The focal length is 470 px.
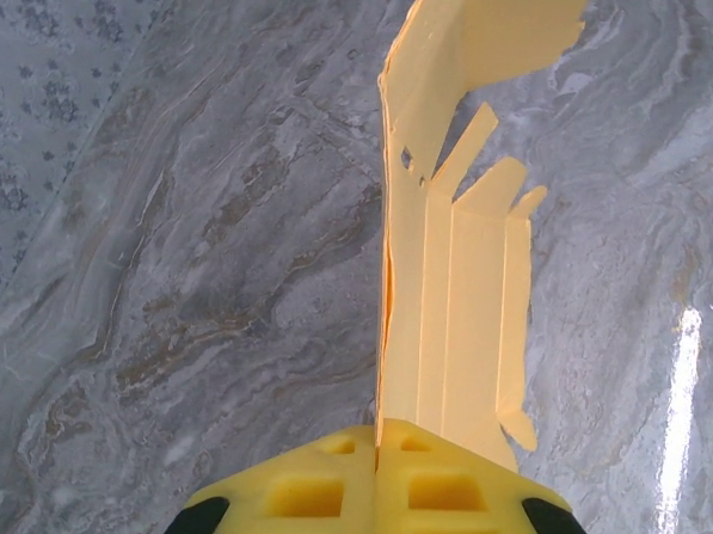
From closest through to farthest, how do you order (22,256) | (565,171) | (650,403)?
1. (650,403)
2. (565,171)
3. (22,256)

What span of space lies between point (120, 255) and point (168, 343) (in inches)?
4.56

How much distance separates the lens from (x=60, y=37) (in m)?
0.510

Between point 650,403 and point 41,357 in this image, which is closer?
point 650,403

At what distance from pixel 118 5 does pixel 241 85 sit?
19.2 cm

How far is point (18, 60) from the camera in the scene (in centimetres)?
47.6

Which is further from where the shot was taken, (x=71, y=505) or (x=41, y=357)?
(x=41, y=357)

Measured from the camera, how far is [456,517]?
59 millimetres

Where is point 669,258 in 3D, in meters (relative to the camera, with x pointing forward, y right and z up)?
(0.385, 0.264, 0.007)

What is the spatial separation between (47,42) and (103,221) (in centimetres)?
19.5

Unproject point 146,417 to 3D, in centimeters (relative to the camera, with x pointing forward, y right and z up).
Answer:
(42.1, -18.9, -13.5)

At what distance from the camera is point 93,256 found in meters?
0.491

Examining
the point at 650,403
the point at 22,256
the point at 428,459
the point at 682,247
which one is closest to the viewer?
the point at 428,459

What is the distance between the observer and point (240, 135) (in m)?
0.510

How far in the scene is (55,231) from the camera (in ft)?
1.678

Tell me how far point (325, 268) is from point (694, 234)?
1.054 feet

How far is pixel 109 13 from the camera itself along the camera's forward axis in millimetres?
557

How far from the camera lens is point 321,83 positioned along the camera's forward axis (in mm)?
514

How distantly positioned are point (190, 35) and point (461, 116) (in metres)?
0.352

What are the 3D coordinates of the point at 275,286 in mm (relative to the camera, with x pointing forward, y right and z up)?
(442, -76, -18)

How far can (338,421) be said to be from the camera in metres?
0.390

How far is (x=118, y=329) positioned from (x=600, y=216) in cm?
46.0

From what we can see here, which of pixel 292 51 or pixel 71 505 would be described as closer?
pixel 71 505
